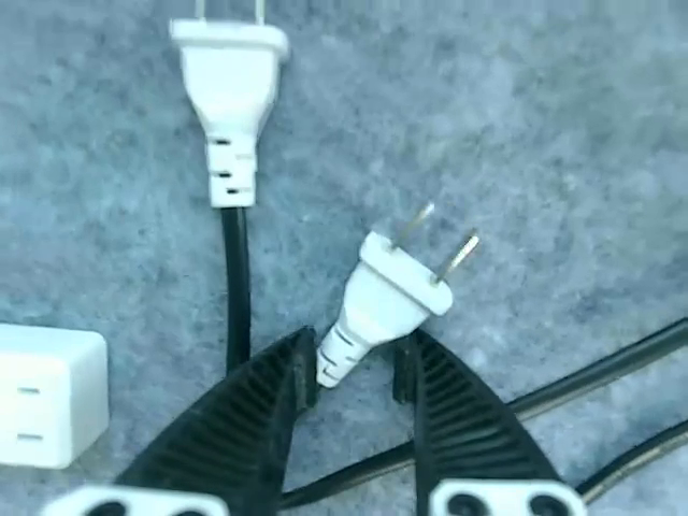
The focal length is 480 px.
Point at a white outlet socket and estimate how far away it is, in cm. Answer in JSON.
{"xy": [48, 399], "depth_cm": 12.1}
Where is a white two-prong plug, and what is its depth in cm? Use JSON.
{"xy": [392, 291], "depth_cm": 11.7}
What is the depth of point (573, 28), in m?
0.12
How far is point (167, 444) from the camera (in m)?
0.09
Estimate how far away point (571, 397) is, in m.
0.13
